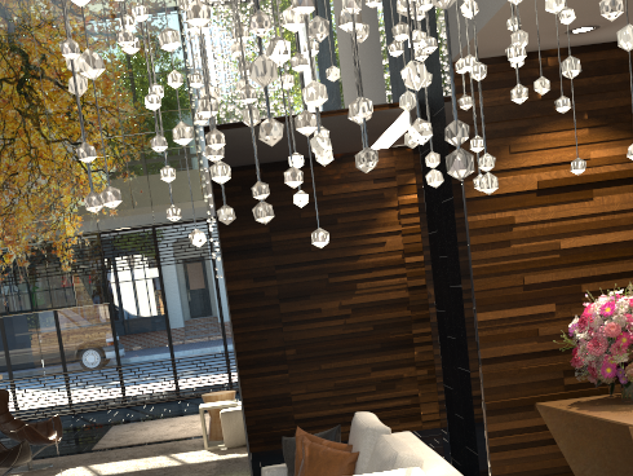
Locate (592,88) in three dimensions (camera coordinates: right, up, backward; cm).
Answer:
(166, 86, -712)

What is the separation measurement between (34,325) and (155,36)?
7.40 ft

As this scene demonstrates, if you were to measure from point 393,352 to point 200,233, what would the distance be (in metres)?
8.90

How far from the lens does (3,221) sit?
24.0 feet

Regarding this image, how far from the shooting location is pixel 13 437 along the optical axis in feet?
26.7

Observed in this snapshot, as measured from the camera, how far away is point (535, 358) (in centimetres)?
705

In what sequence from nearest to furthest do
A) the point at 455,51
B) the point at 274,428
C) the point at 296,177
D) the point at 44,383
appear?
the point at 296,177 < the point at 455,51 < the point at 44,383 < the point at 274,428

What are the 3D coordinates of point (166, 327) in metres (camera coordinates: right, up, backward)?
(-1.11, -0.66, -8.25)

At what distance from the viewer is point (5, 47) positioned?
7.36 metres

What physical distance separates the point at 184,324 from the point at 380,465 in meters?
3.55

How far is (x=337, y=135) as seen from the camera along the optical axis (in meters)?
9.88

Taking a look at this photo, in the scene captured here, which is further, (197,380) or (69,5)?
(197,380)

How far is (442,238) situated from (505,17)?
2.15 m

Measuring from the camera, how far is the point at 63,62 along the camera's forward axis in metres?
7.38

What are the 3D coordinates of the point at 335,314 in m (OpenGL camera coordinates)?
(0.19, -0.77, -11.26)

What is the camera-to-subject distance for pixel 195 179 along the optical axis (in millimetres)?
7400

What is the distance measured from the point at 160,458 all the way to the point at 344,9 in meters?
6.48

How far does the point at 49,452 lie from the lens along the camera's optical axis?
26.8ft

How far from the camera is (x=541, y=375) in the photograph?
23.1 ft

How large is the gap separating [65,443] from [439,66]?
3731mm

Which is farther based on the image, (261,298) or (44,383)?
(261,298)

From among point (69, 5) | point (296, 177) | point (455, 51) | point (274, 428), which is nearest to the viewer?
point (296, 177)

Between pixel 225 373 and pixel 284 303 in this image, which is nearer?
pixel 225 373
